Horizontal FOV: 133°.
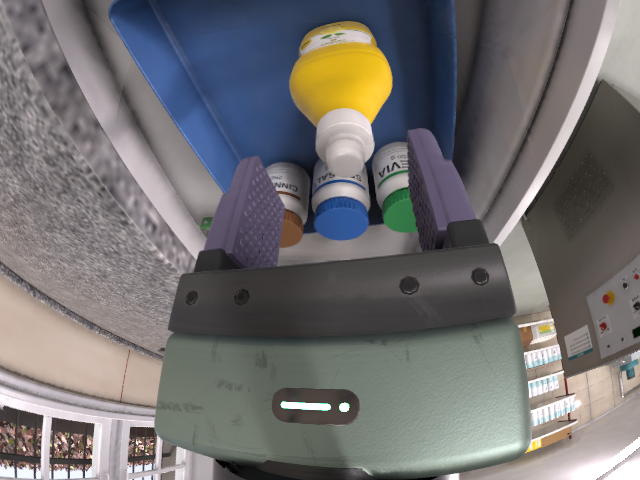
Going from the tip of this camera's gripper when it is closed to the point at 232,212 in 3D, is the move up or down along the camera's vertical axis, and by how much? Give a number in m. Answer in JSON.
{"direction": "down", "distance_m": 0.022}

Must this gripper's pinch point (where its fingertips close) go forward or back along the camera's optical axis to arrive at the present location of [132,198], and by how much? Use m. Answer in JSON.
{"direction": "forward", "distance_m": 0.078}

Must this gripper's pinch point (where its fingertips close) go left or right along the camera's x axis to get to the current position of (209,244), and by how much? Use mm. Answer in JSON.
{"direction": "left", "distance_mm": 49}

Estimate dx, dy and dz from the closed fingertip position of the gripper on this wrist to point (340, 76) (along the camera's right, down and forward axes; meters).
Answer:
(0.004, -0.069, 0.023)

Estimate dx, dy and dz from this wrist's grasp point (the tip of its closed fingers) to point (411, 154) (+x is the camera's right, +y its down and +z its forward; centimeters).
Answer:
(2.8, -0.2, -2.5)

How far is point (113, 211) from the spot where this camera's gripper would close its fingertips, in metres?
0.197

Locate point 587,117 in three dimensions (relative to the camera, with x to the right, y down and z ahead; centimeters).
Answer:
(136.3, -62.4, 82.9)

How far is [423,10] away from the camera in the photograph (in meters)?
0.209

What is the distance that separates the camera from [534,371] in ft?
9.726

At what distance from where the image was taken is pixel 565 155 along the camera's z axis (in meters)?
1.069

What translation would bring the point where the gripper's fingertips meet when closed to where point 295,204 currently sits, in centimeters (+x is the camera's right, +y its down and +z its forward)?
(-4.2, -1.6, 24.3)

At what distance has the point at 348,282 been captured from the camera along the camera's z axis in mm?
66

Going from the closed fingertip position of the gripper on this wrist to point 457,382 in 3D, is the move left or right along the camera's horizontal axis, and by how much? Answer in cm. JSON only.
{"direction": "right", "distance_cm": 1.9}

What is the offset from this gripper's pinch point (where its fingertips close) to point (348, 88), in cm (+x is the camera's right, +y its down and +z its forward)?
(0.8, -5.5, 1.4)

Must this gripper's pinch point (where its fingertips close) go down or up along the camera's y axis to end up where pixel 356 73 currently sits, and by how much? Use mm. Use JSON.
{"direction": "up", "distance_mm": 72}

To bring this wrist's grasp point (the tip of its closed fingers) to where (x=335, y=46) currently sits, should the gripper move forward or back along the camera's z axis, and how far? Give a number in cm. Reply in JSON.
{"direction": "forward", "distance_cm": 4.5}

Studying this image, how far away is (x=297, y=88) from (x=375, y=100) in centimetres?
5.5

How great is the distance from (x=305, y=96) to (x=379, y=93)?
47mm

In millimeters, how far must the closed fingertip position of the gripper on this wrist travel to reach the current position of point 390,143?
275

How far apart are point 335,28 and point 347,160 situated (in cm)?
18.6
